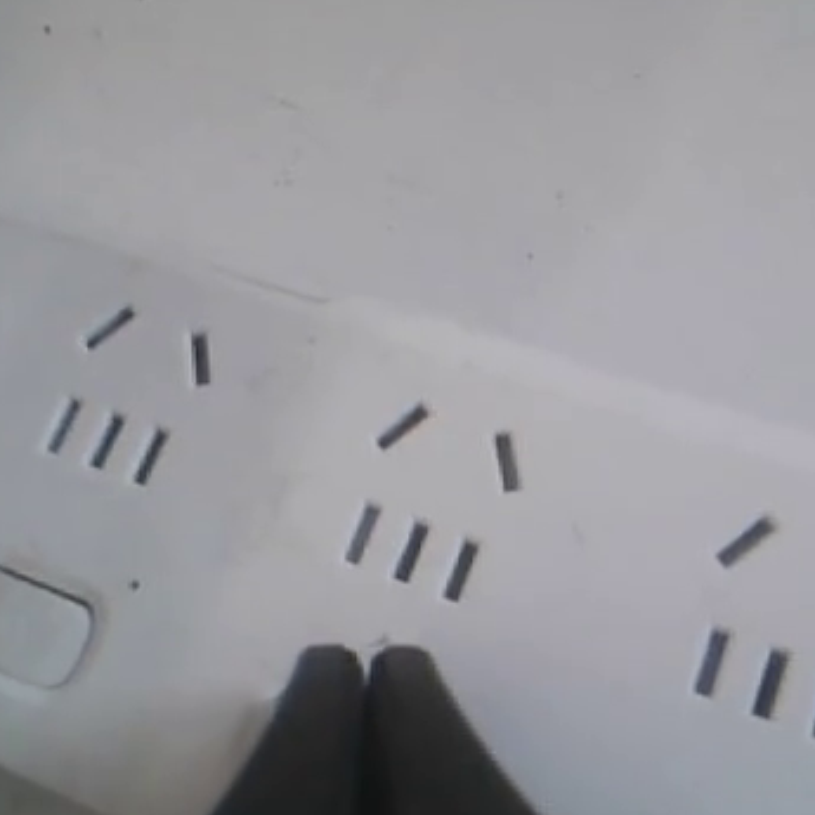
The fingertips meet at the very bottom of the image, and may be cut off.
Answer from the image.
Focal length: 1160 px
the power strip at (31, 487) approach depth from fingertips - 3 centimeters.
horizontal and vertical fingertip correction for the power strip at (31, 487) - Left: 4 centimeters / up: 2 centimeters.
